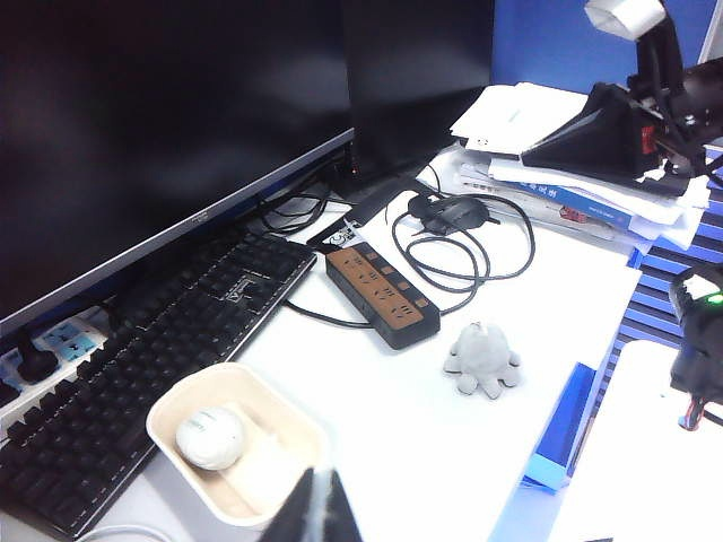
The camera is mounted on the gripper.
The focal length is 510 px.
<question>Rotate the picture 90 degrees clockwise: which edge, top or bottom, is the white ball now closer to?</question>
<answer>Top.</answer>
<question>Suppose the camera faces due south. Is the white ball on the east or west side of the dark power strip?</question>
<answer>East.</answer>
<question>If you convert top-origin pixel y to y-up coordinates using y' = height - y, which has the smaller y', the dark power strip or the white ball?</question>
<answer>The white ball.</answer>
